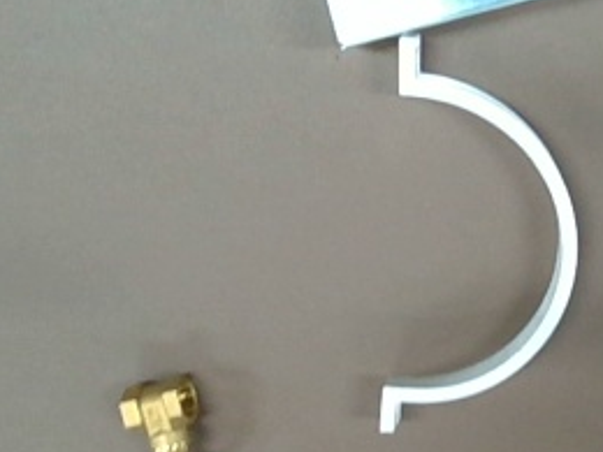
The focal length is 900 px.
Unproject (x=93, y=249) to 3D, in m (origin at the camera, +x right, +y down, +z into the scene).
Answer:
(-0.107, 0.014, 0.497)

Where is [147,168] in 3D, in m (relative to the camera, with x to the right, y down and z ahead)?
(-0.076, -0.028, 0.481)

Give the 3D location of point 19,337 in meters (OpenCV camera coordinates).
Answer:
(-0.152, 0.063, 0.519)

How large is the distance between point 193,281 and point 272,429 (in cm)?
9.3

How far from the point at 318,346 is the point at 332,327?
0.044 ft

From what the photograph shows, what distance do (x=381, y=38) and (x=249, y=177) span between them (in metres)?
0.107

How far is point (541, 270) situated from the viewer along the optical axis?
17.71 inches

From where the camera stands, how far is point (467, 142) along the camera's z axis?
17.48 inches

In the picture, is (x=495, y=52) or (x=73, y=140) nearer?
(x=495, y=52)

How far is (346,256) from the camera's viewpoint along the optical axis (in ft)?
1.542

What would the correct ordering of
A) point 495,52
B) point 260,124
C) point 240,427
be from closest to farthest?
point 495,52 < point 260,124 < point 240,427

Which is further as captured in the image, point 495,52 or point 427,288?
point 427,288

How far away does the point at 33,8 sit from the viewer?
474 millimetres

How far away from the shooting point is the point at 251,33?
1.492 ft

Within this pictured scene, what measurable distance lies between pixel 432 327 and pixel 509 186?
8.5 cm

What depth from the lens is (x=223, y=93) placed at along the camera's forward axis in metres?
0.465

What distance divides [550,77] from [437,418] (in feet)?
0.619

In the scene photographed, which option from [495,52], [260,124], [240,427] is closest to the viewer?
[495,52]

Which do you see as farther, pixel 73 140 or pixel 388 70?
pixel 73 140

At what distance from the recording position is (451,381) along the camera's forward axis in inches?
18.01

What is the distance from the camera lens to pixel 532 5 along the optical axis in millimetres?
423

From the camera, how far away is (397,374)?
0.479 m

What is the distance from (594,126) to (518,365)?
0.403ft
